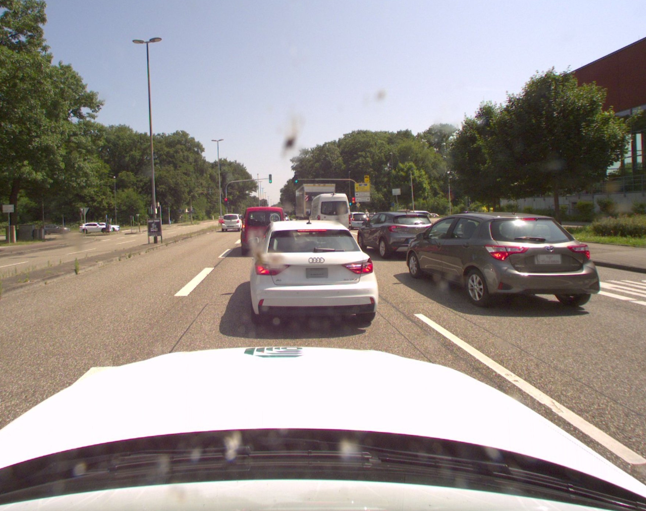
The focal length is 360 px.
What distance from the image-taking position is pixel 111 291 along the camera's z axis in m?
6.78

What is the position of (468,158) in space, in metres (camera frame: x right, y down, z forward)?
(9.39, -6.46, 24.90)

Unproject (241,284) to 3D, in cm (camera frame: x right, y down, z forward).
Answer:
(-182, 61, 768)

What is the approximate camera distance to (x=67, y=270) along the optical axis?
332 inches

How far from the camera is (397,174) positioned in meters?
49.5

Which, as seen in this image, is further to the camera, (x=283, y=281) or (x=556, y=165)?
(x=556, y=165)

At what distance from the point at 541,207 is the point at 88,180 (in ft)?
142

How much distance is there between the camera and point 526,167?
19467 mm

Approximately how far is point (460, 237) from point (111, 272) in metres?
8.39

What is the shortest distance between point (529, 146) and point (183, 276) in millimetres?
18388

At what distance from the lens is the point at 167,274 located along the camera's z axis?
869cm

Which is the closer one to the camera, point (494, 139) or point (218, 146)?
point (494, 139)

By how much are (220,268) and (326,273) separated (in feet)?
19.2

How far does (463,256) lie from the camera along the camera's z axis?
6.58 m

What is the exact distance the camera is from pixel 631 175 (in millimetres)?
26570

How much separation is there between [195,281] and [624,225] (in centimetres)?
1653

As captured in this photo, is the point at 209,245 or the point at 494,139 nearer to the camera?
the point at 209,245

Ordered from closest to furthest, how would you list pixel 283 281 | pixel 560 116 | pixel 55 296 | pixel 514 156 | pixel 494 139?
pixel 283 281 < pixel 55 296 < pixel 560 116 < pixel 514 156 < pixel 494 139

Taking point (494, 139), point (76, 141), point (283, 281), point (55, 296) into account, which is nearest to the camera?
point (283, 281)

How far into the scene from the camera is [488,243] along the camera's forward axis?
612 centimetres

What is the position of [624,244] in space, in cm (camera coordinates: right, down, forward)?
(1015, -49, 1413)

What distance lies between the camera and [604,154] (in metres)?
18.3

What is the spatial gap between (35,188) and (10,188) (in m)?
3.97
